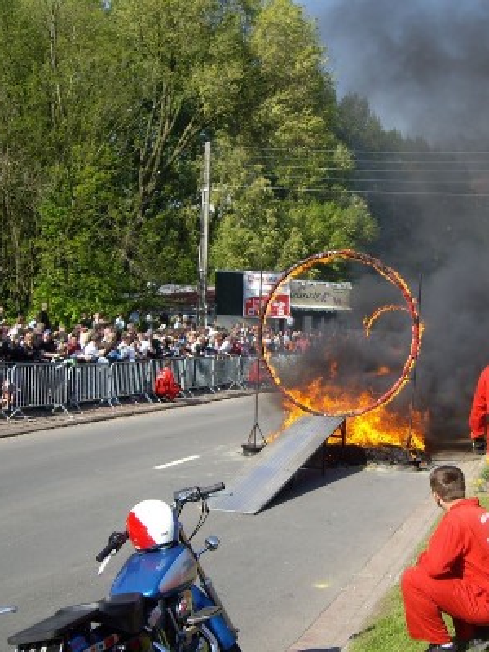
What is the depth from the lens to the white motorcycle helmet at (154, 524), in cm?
428.5
